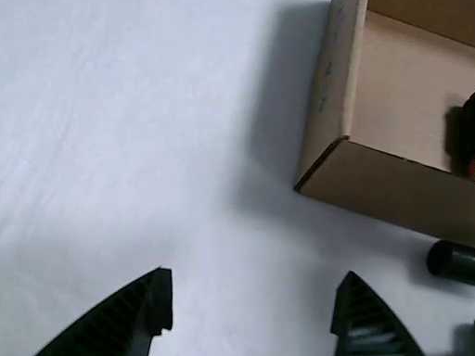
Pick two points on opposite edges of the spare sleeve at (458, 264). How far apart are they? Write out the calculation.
True span ~ 1.7 cm
Edge pixels: (455, 280), (463, 246)
Apparent span = sqrt((463 - 455)**2 + (280 - 246)**2) = 35 px
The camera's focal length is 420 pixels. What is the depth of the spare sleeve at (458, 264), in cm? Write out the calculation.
Depth = focal length * true span / apparent span = 420 * 1.7 / 35 = 20.4 cm
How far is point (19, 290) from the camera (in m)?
0.180
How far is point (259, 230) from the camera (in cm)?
21.2
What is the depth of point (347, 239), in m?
0.218
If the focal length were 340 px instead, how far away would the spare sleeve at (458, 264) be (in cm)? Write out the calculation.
Depth = focal length * true span / apparent span = 340 * 1.7 / 35 = 16.5 cm
